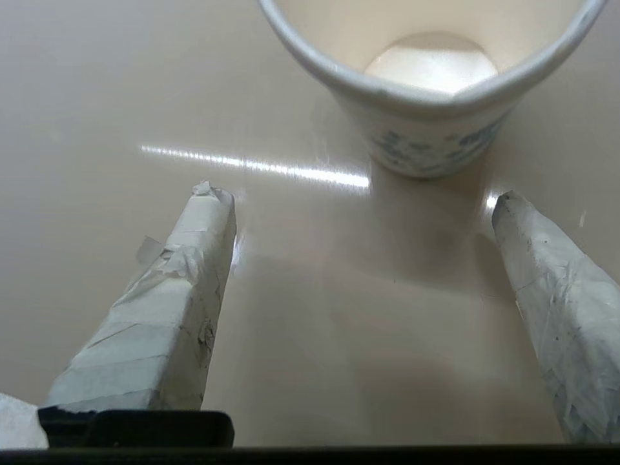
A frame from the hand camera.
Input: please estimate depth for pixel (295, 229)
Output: 16.1 centimetres
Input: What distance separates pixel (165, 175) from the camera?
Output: 18.4 centimetres
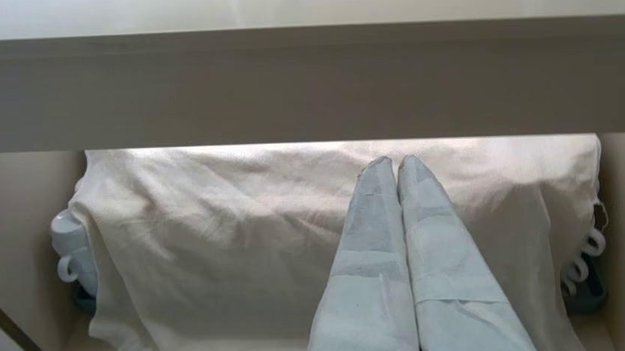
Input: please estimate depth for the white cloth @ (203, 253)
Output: 69.8 centimetres
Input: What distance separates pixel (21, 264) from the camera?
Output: 68.0 centimetres
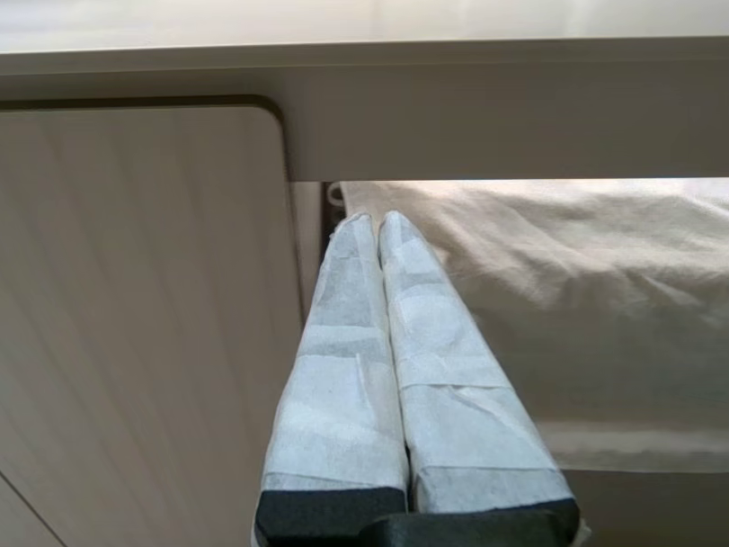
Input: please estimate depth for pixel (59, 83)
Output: 36.4 centimetres
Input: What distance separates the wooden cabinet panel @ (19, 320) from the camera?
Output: 51.3 centimetres
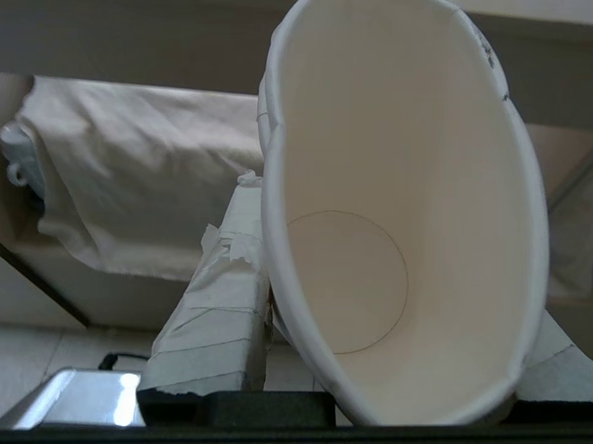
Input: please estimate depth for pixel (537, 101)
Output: 35.4 centimetres
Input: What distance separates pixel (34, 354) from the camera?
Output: 104.4 centimetres
